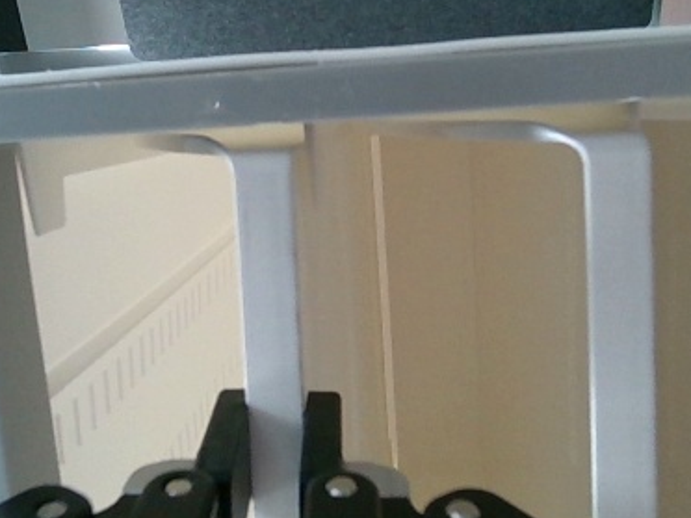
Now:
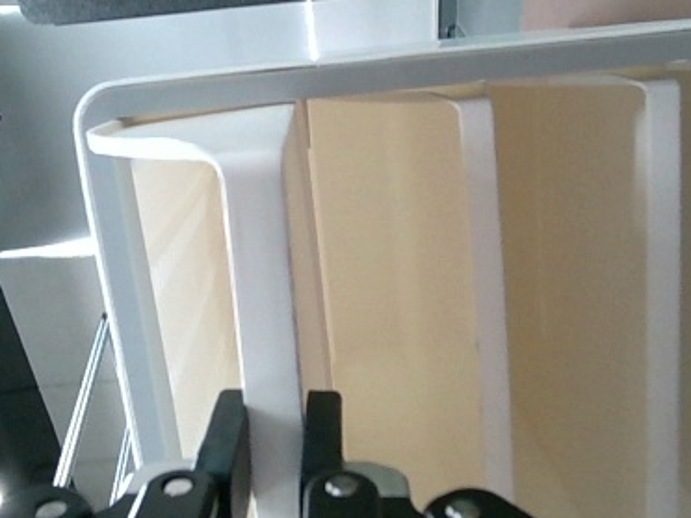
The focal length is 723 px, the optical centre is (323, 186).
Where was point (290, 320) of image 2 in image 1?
moved
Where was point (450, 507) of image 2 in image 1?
on the gripper
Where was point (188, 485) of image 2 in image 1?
on the gripper
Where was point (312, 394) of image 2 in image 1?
on the gripper
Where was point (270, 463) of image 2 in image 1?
moved
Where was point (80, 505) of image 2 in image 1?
on the gripper
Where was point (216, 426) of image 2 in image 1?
on the gripper
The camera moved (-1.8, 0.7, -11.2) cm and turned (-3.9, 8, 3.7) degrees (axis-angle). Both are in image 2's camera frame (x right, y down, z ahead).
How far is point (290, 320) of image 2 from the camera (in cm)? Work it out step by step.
In image 1: it moved, so can't triangulate
Depth by eye ≈ 14.5 cm
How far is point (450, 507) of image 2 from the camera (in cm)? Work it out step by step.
In image 1: it moves with the camera, so can't triangulate
Depth by eye ≈ 11.1 cm
